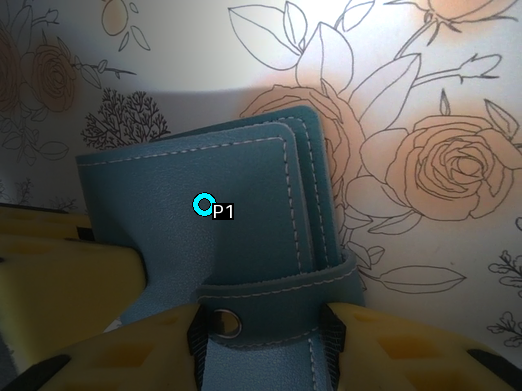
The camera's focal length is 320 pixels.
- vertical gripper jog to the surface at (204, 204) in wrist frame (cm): up 3
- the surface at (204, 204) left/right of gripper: left
